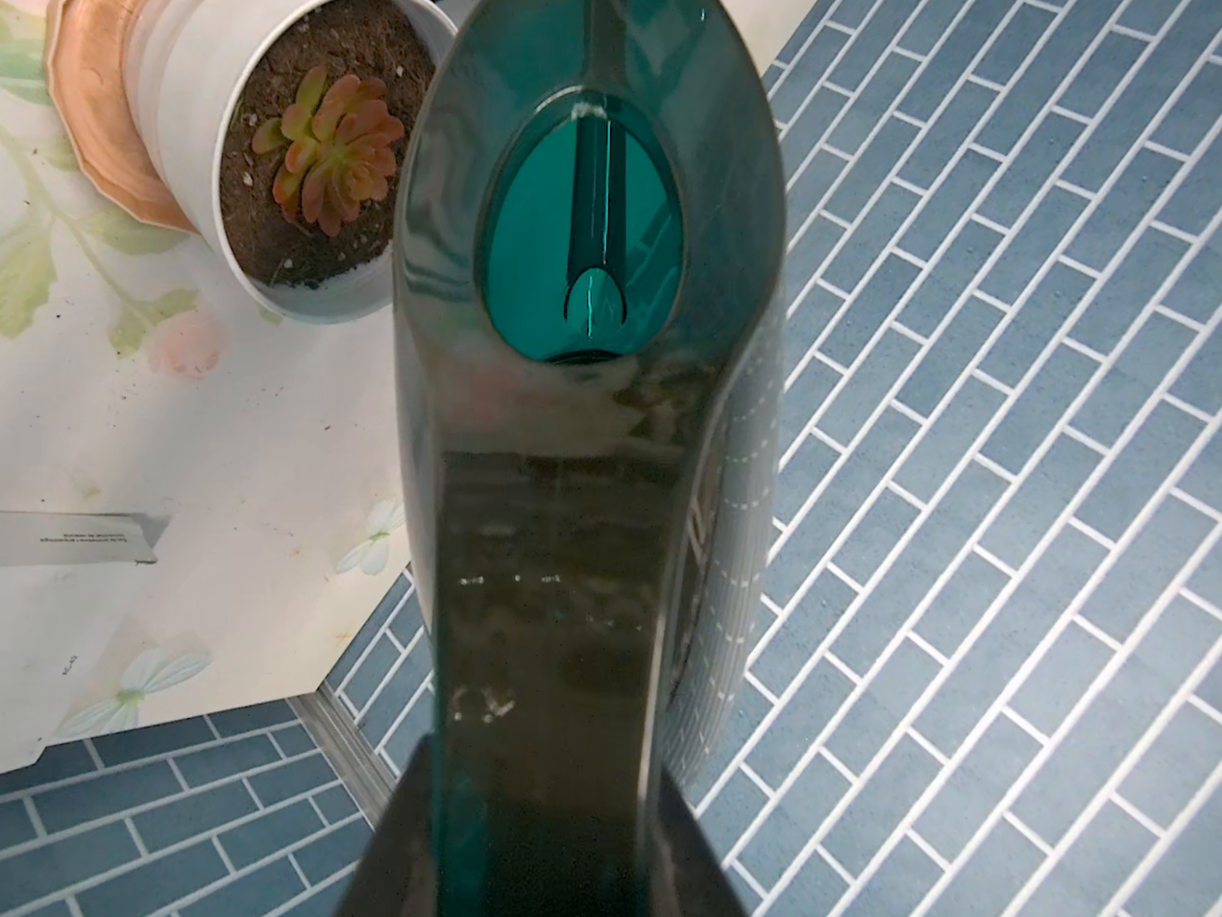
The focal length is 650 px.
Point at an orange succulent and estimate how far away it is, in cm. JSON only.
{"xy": [338, 128], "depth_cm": 26.5}
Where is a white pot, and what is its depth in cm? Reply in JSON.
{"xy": [216, 15], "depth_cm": 23.0}
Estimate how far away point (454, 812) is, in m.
0.063
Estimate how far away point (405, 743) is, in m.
0.730
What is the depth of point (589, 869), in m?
0.063
